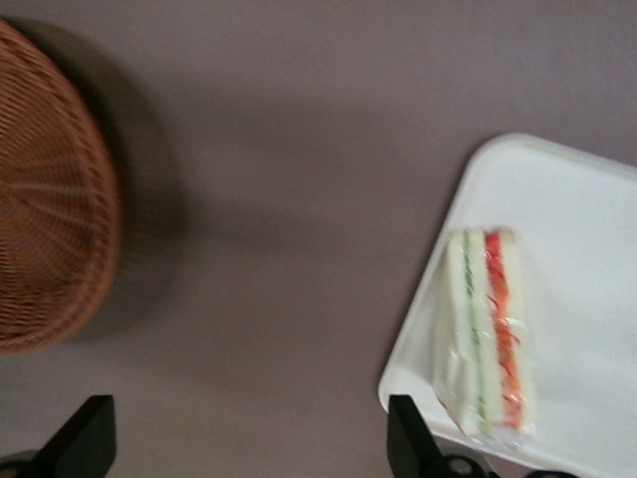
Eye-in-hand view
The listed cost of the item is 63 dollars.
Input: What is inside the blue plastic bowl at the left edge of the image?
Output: The object at the left edge is not a blue plastic bowl but a reddish-brown woven basket, and no contents are visible in the part shown.
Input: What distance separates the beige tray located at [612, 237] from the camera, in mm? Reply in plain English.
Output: About 346 mm from the camera.
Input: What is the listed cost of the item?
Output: The listed cost of the item is 63 dollars.
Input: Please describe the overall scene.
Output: The image shows a greyish surface viewed from above, with part of a round woven basket at the left and a white tray at the right. A sandwich in clear wrapping, with red and green layers of filling, rests on the tray. Two dark gripper fingers extend into view along the bottom edge.
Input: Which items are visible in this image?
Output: A woven basket, a white tray, a wrapped sandwich and the dark fingers of a gripper are visible on a greyish surface.
